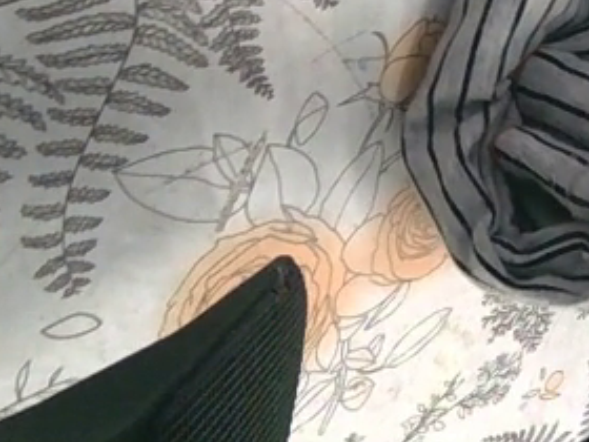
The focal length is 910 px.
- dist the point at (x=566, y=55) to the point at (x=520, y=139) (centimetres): 2.0
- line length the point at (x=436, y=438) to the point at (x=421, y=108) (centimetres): 9.9
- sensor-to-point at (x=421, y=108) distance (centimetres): 17.6
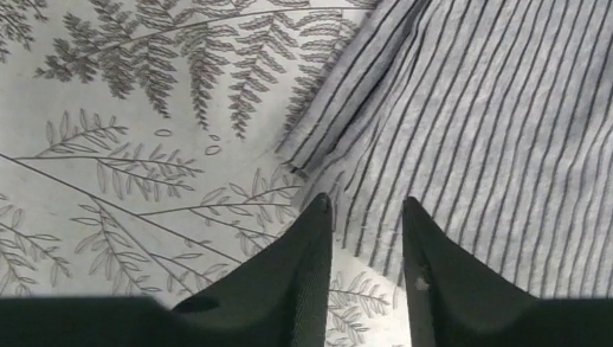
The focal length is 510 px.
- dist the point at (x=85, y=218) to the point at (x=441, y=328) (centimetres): 12.9
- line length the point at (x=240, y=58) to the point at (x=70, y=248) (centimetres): 8.2
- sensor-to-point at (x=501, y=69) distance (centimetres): 18.8
